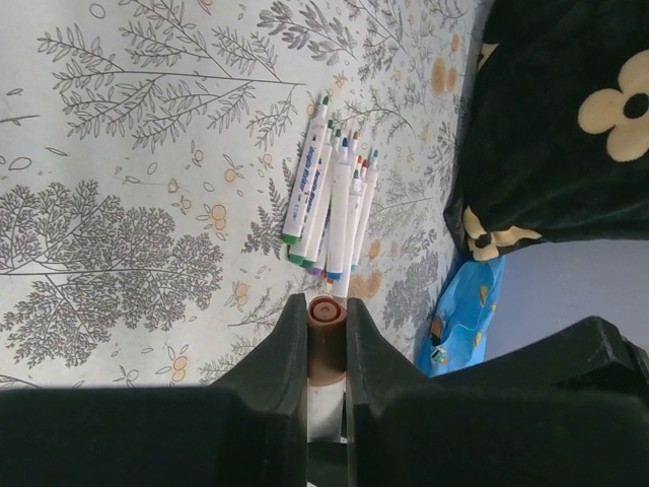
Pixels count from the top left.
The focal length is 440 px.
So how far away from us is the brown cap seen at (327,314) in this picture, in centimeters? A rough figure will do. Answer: Estimated at 13 cm.
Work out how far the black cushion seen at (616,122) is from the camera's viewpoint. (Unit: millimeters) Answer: Its depth is about 457 mm.
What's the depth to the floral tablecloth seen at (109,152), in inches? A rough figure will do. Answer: The camera is 8 in from the floral tablecloth seen at (109,152).
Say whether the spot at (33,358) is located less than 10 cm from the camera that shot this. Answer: no
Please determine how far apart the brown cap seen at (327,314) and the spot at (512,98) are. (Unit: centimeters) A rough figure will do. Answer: Best guess: 49 cm.
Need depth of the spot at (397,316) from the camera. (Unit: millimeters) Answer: The spot at (397,316) sits about 527 mm away.
